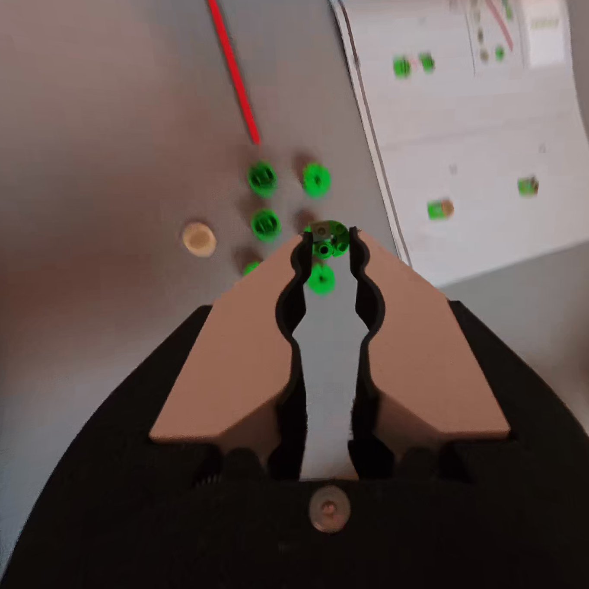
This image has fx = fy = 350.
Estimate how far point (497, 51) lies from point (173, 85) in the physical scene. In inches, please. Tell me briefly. 8.6 inches
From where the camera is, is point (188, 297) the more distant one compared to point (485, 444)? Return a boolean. True
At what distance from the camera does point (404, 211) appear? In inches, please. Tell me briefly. Estimated at 8.5 inches.
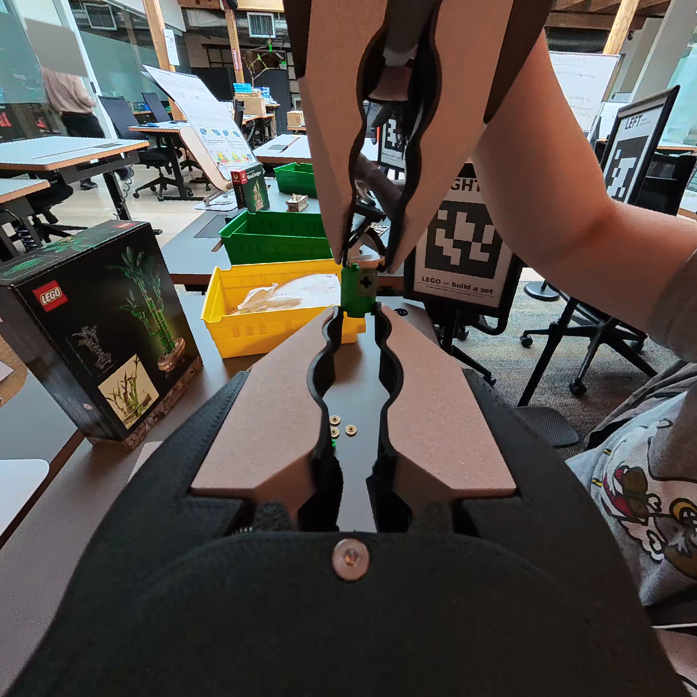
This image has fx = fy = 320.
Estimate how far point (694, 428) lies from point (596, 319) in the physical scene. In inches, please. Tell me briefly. 54.7 inches
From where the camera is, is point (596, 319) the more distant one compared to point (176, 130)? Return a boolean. False
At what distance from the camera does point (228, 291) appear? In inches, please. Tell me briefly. Estimated at 28.9 inches.
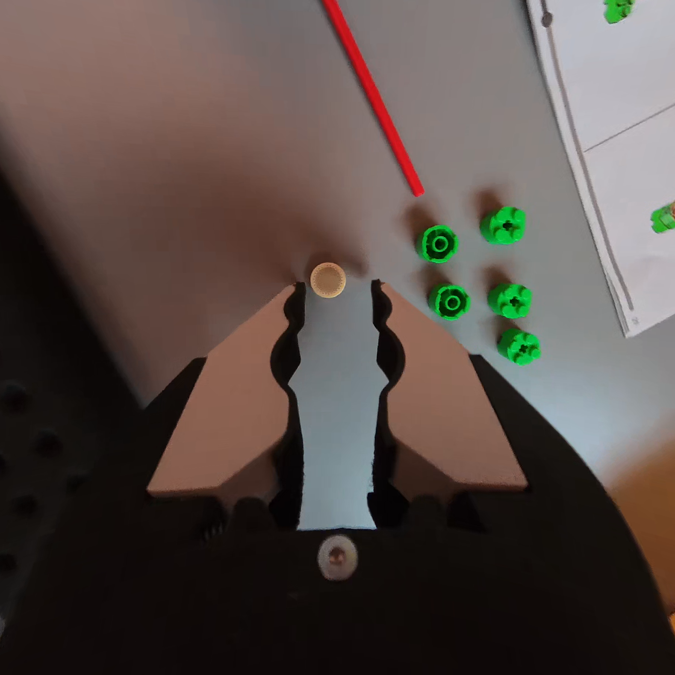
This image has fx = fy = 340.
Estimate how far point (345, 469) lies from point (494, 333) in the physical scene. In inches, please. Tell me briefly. 4.1 inches
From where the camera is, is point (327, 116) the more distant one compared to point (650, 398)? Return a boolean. False
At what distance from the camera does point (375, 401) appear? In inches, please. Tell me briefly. Estimated at 6.9 inches.
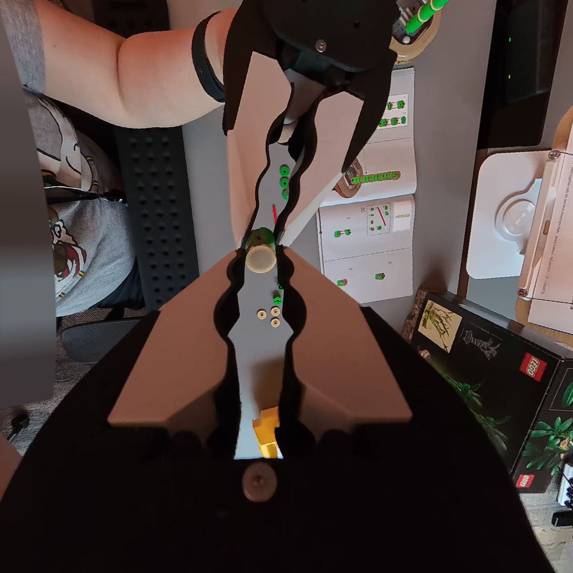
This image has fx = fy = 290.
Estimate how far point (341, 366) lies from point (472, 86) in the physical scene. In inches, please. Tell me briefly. 24.2 inches
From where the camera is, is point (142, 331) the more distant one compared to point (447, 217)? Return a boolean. False
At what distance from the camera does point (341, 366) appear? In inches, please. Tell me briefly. Estimated at 3.1 inches.
